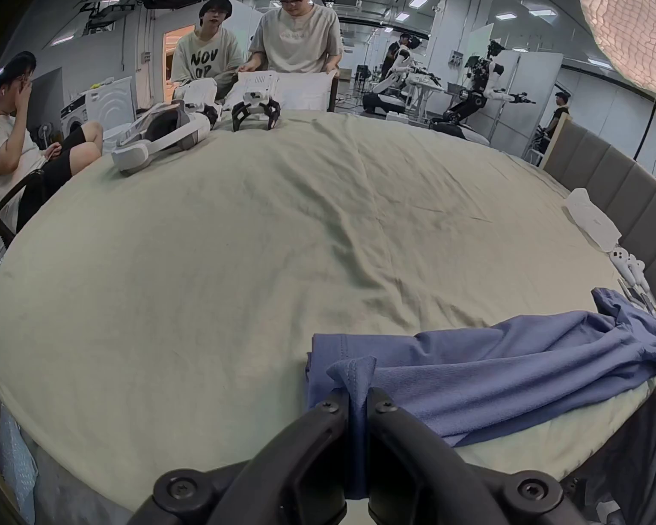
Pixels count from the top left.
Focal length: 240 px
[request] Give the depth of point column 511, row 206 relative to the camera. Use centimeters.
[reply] I'd say 42.4 cm.
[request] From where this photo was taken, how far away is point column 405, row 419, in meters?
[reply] 0.069 m from the camera.
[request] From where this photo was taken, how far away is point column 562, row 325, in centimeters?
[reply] That's 15.6 cm.
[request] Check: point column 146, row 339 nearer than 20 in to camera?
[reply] yes
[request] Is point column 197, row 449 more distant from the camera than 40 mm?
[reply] yes
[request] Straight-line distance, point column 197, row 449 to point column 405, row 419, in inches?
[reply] 5.3 in or so.
